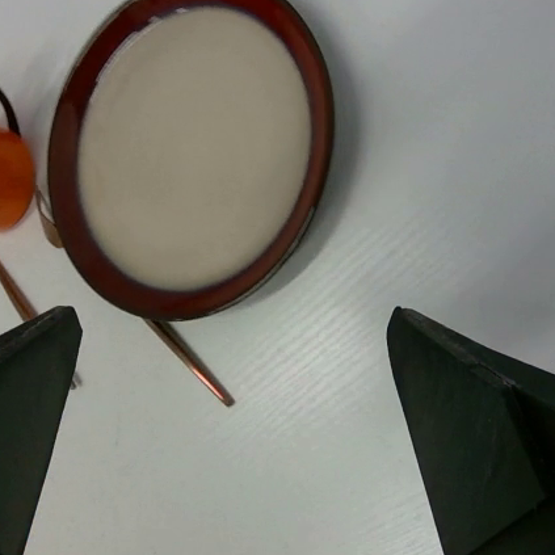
1. how far to the round red-rimmed plate located at [193, 143] from the fingertips
Roughly 18.8 cm.
